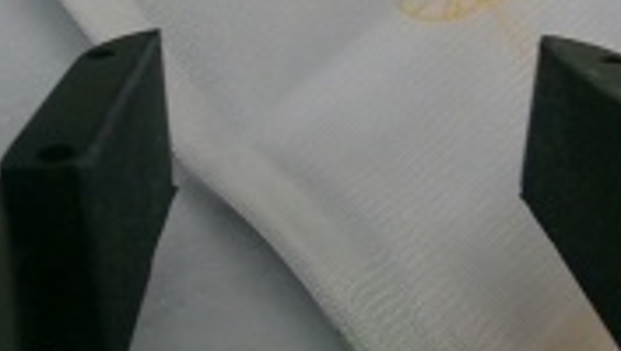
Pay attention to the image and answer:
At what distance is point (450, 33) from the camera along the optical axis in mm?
138

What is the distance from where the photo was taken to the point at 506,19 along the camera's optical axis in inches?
5.51

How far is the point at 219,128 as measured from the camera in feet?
0.423

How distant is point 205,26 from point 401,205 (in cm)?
4.7

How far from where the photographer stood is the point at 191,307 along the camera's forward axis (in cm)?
11.9

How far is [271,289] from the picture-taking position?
0.398 feet

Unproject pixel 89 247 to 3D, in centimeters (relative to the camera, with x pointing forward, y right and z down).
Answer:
(7.5, -2.2, 0.7)

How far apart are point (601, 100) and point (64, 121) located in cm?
6.1

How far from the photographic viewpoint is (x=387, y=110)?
0.434ft

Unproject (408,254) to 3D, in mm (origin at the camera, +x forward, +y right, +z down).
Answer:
(124, 16, 12)

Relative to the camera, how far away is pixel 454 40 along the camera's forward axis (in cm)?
13.8

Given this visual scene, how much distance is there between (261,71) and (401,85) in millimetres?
25

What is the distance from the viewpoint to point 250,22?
0.447 feet

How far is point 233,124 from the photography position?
129 mm

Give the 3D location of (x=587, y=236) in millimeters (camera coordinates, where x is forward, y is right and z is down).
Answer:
(93, 33, 7)

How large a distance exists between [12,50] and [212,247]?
0.051 m

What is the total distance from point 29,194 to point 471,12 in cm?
9.3

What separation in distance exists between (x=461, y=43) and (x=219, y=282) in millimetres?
61
